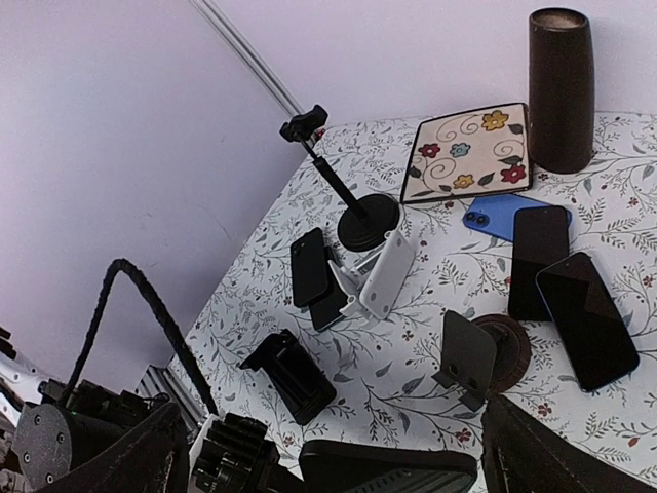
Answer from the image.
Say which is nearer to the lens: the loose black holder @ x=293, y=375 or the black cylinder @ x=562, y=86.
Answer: the black cylinder
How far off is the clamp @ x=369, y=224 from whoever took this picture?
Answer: 55.9cm
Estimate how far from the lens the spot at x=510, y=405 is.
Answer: 8.1cm
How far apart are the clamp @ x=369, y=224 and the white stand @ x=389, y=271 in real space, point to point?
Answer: 13.4cm
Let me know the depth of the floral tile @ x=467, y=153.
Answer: 53.0cm
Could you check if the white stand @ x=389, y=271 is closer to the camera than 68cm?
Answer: yes
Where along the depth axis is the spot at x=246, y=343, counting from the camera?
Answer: 58.2cm
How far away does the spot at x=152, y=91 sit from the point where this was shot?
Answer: 63.8cm
